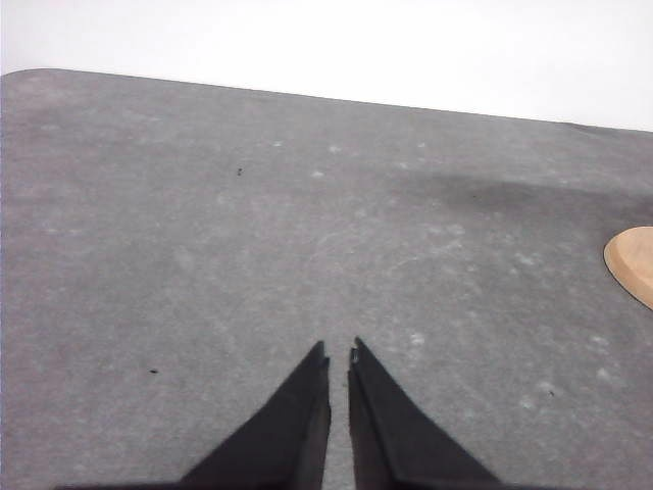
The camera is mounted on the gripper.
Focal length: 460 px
1. For this photo, is the spot at (x=490, y=321) or the spot at (x=342, y=131) closer to the camera?
The nearer one is the spot at (x=490, y=321).
2. What's the depth to the spot at (x=249, y=415)?
231 mm or so.
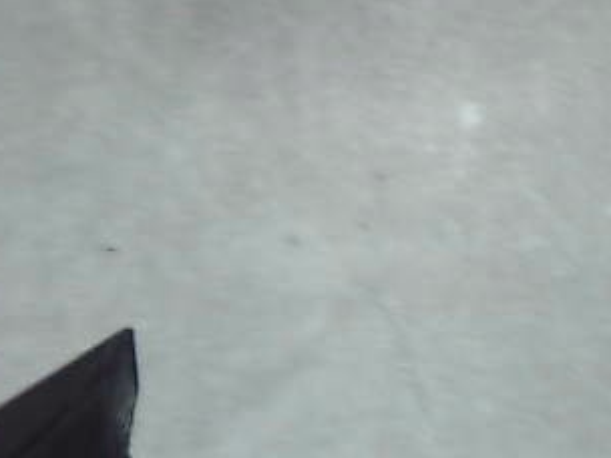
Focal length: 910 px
3. What's the depth to the spot at (x=47, y=205)?
387 mm or so.
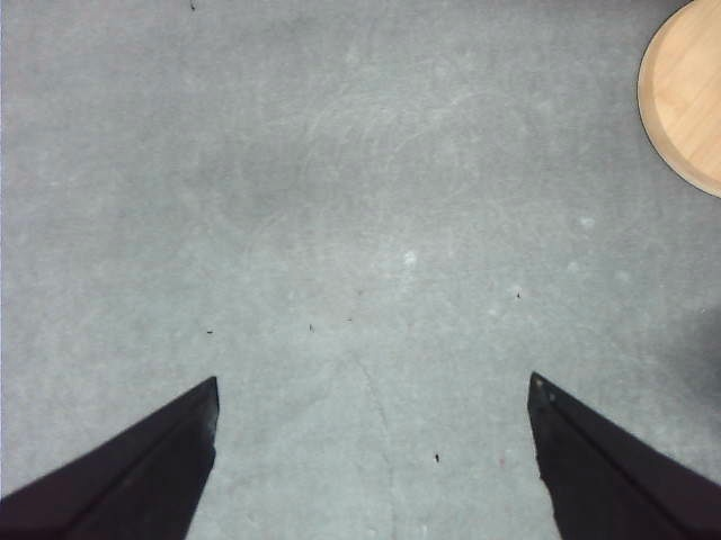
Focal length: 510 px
4. What's the depth to the spot at (x=377, y=282)?
365 mm or so.
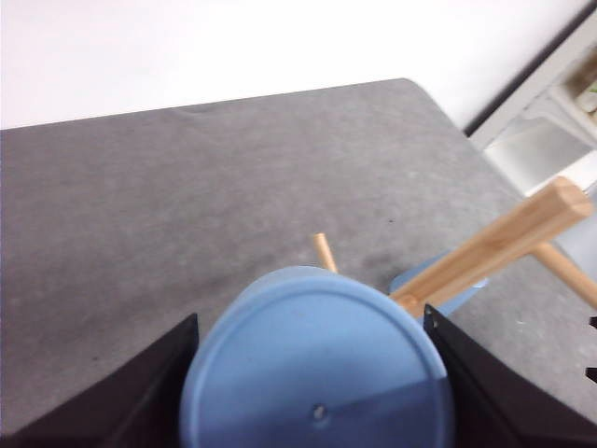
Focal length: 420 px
5. What's the depth to the spot at (x=562, y=390)?
634 mm or so.
